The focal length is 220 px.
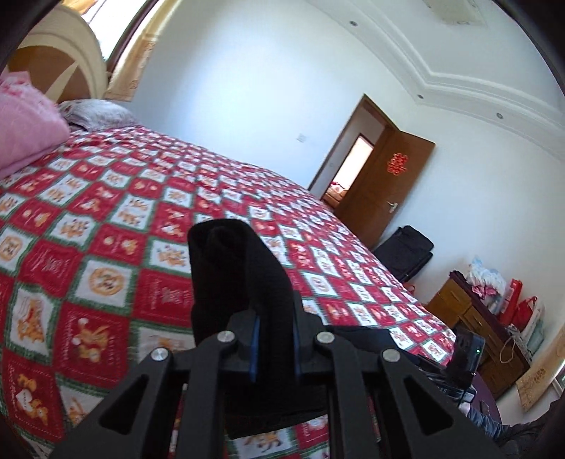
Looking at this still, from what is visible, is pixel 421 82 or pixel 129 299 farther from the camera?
pixel 421 82

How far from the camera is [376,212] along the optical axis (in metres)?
2.70

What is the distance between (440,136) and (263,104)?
2.40 meters

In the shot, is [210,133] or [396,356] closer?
[396,356]

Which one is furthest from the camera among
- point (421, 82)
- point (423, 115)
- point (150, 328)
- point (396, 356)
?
point (423, 115)

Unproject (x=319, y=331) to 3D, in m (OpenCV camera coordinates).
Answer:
(0.018, 0.039, 0.085)

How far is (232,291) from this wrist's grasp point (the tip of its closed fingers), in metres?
0.03

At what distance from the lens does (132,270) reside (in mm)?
265

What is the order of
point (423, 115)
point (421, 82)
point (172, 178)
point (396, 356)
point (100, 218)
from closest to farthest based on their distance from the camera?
point (396, 356)
point (100, 218)
point (172, 178)
point (421, 82)
point (423, 115)

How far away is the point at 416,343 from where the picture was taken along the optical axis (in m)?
0.46

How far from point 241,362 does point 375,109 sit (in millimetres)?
3302

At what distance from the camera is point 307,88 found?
204.4 cm

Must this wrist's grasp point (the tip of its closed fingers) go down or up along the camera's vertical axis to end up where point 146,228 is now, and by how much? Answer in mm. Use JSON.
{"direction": "up", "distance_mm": 57}

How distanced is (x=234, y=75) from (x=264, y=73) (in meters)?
0.32

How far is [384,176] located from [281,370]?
3.15m

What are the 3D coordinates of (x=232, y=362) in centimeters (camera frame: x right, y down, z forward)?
(-1.6, 4.4, 6.8)

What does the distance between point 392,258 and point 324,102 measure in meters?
2.03

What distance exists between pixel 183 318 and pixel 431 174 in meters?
3.00

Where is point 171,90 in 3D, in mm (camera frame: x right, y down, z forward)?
(-1067, -1532, 1626)

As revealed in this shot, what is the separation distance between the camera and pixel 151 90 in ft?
5.04

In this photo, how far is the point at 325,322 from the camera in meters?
0.40

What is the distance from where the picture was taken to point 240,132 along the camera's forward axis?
2.15 meters

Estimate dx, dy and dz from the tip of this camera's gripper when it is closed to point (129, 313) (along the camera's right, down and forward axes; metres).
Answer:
(-0.181, 0.055, 0.080)

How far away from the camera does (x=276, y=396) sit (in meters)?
0.09

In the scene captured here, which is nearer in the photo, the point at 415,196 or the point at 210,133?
the point at 210,133

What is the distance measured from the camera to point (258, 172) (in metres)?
1.45

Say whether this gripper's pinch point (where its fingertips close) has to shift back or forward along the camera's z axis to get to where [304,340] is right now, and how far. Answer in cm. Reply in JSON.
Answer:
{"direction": "back", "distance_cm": 5.2}
